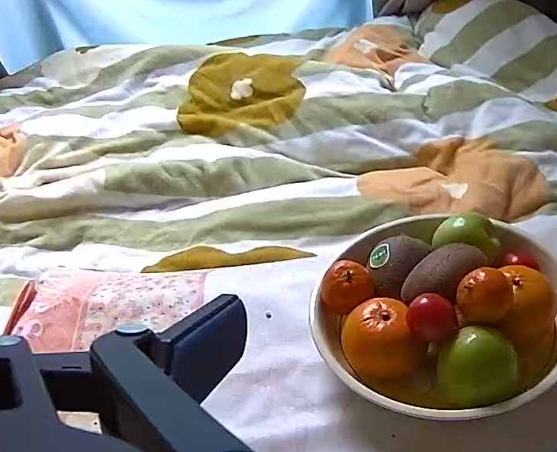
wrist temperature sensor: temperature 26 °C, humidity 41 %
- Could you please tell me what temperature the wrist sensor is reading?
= 26 °C
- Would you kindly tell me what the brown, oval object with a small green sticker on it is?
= It appears to be a kiwi fruit.
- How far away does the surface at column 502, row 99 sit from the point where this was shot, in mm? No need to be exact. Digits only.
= 932
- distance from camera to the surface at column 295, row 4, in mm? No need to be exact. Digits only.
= 1537
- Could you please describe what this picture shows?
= A bowl of assorted fruit sits on a white surface in front of a rumpled striped and floral bedspread, with part of a dark gripper at the lower left.
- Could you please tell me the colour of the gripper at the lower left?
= Dark grey or black
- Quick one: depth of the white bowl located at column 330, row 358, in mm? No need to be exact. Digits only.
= 371
